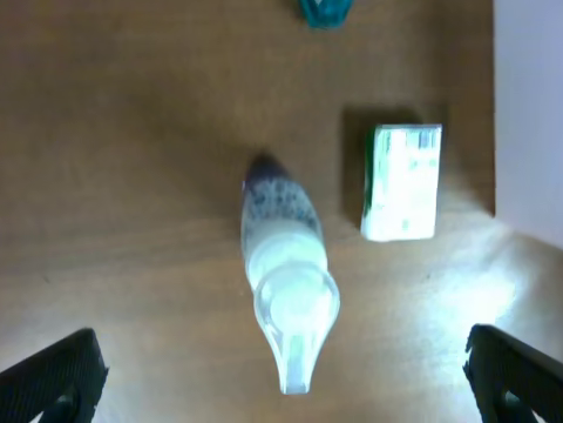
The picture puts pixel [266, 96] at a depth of 294 mm.
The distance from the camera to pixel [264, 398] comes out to 357 mm.
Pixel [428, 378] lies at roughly 368 mm from the camera.
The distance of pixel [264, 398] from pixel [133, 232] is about 196 mm.
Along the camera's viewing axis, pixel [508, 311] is 358 mm out.
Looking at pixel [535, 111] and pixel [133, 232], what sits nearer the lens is pixel [535, 111].
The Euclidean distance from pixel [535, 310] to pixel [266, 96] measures 323 mm.
